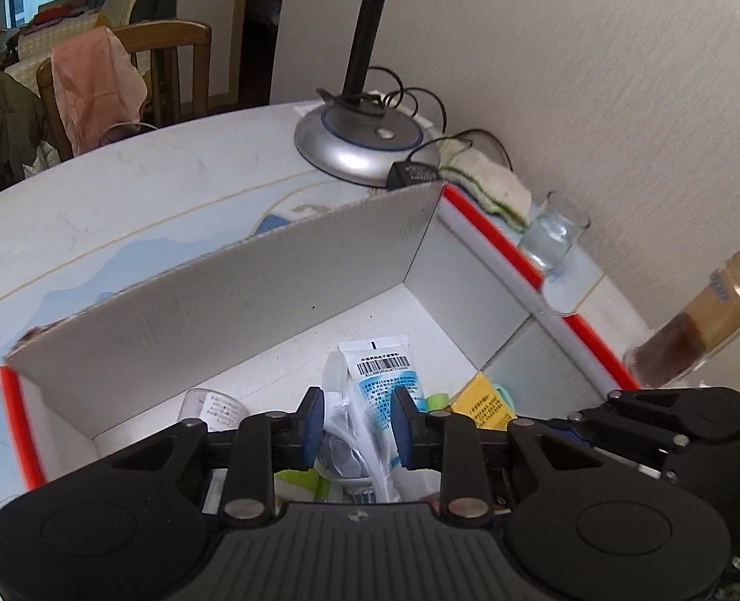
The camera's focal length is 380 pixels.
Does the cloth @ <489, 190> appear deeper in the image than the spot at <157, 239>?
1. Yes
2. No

1

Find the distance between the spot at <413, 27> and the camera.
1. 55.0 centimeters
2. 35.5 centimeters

1

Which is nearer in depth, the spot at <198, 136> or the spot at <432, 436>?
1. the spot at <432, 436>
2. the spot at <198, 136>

1

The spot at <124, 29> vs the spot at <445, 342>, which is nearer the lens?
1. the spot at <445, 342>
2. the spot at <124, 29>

1

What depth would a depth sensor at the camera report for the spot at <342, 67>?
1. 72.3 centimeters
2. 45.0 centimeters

1

